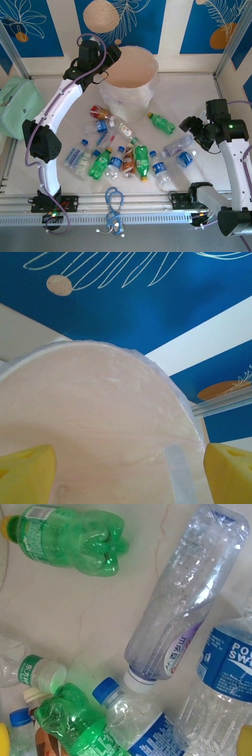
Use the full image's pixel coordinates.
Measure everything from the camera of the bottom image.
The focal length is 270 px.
The lateral offset of the green bottle at (72, 536) from the gripper fingertips is 4.8 cm left.
The approach-axis offset between the TCP and the green bottle at (72, 536) is 20.0 cm.
In the camera picture, the jaws need to travel toward the green bottle at (72, 536) by going up.
